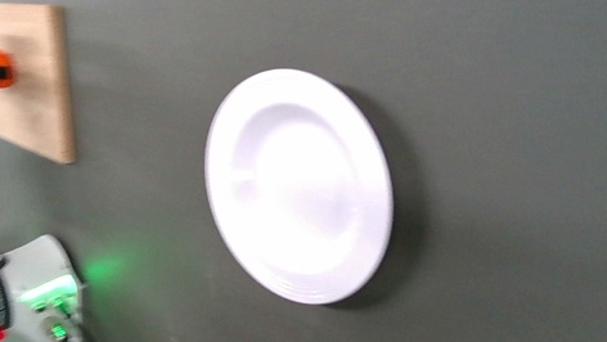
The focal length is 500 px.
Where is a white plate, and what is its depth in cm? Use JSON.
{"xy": [297, 179], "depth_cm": 47.5}
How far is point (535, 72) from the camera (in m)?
0.33
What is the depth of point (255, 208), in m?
0.51
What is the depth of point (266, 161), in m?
0.50
